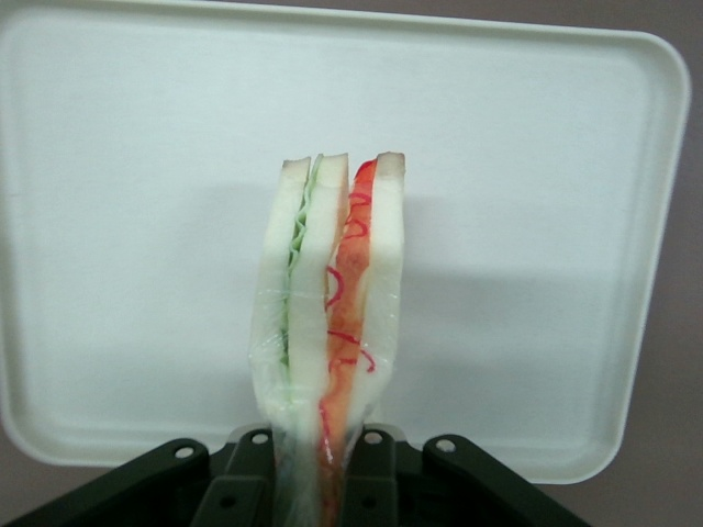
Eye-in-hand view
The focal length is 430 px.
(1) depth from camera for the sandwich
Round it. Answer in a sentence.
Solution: The distance from the camera to the sandwich comes out to 14cm.
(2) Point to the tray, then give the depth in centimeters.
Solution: (x=526, y=240), 25cm
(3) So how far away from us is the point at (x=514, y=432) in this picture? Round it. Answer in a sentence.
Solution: From where the picture was taken, the point at (x=514, y=432) is about 28cm away.
